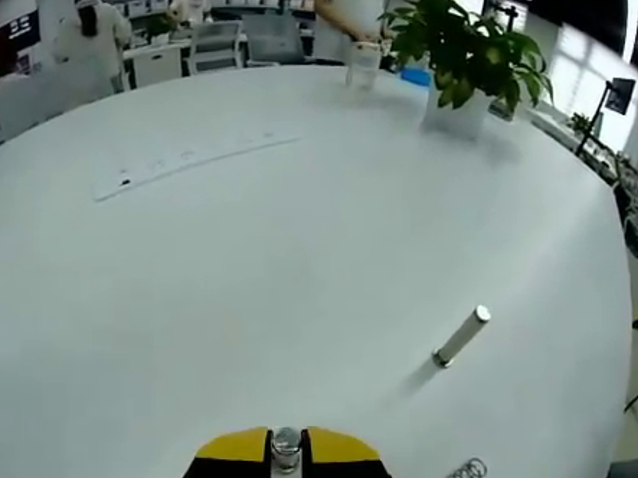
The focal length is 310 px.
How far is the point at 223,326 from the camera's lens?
19.3 cm

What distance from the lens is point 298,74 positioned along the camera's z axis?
867 mm

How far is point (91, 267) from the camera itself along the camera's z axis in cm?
21.1

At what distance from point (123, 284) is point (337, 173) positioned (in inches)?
10.60

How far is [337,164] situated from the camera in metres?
0.39

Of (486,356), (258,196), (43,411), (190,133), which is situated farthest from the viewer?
(190,133)

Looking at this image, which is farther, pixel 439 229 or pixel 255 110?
pixel 255 110

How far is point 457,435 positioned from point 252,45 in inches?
84.56

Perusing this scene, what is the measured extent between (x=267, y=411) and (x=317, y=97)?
659 millimetres

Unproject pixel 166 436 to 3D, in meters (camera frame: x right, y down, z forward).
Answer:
(-0.086, 0.110, 0.129)

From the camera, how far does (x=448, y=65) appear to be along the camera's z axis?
494 millimetres

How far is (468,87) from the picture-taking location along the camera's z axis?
518 mm

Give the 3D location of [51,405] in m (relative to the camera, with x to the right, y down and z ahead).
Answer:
(-0.177, 0.102, 0.119)

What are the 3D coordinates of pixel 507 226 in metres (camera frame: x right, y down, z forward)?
(0.256, -0.027, 0.358)

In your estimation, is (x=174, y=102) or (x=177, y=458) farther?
(x=174, y=102)

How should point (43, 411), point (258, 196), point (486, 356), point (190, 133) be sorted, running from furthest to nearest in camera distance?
point (190, 133) > point (258, 196) > point (486, 356) > point (43, 411)

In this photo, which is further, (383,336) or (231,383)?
(383,336)

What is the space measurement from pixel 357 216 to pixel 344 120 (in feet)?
1.01

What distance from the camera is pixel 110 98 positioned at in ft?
2.11

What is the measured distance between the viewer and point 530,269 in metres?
0.30

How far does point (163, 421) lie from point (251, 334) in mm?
82

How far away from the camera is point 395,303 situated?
230 millimetres
